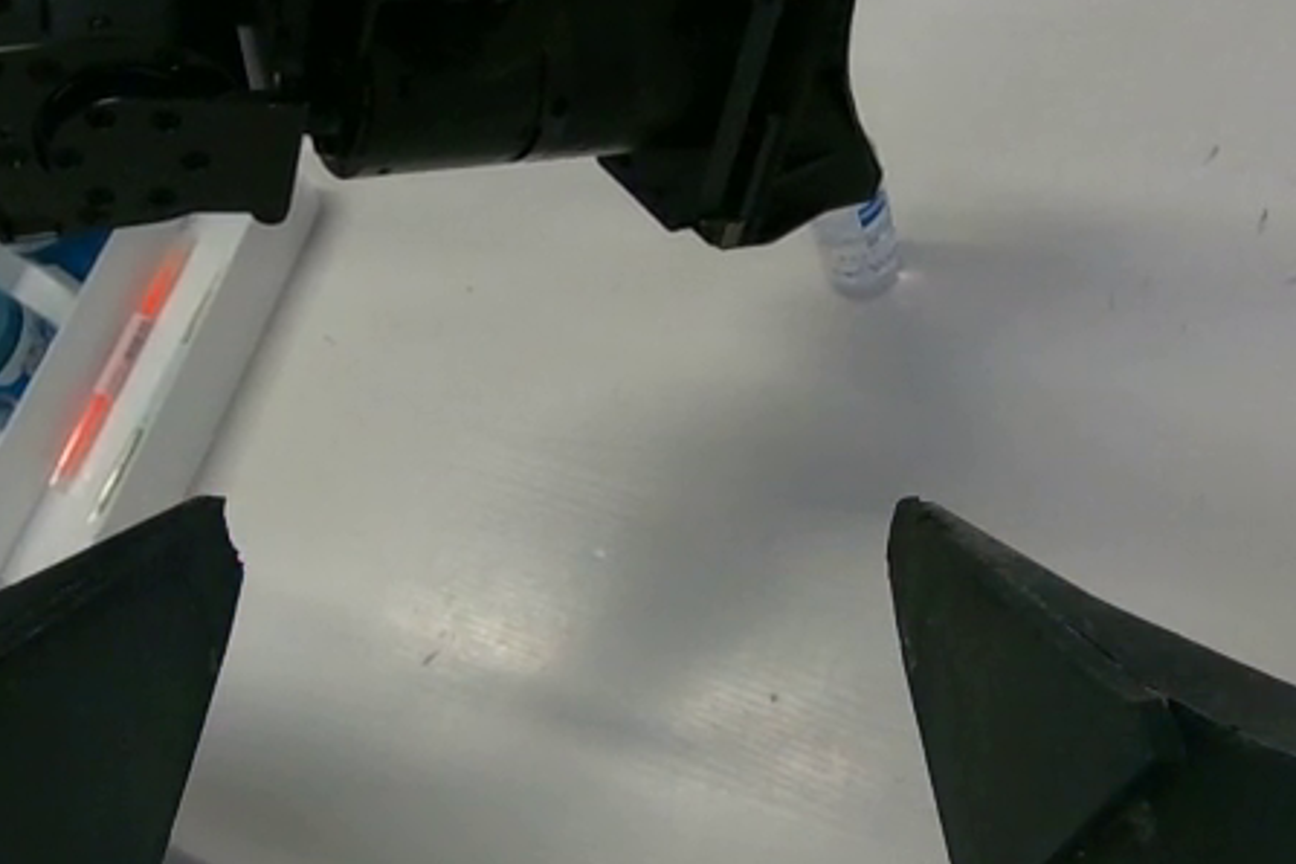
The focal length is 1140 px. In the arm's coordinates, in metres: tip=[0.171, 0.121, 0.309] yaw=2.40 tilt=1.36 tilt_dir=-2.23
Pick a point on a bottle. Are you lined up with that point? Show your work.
Bottle: at (856, 242)
Going straight down, the gripper lands at: (878, 802)
Gap right in the image ≈ 0.017 m
Gap up in the image ≈ 0.200 m
Image right, in the arm's axes = (cos(yaw), sin(yaw)) = (cos(2.40), sin(2.40)) = (-0.737, 0.675)
Image up, in the arm's axes = (-sin(yaw), cos(yaw)) = (-0.675, -0.737)
Move = gap right × image right + gap up × image up = 0.017 × (-0.737, 0.675) + 0.200 × (-0.675, -0.737) = (-0.148, -0.136) m
Target = tip + move = (0.171, 0.121) + (-0.148, -0.136) = (0.023, -0.015) m
Length of the move = √((-0.148)² + (-0.136)²) = 0.201 m
Lined up (within 0.02 m)? 0.201 ≥ 0.02, so no
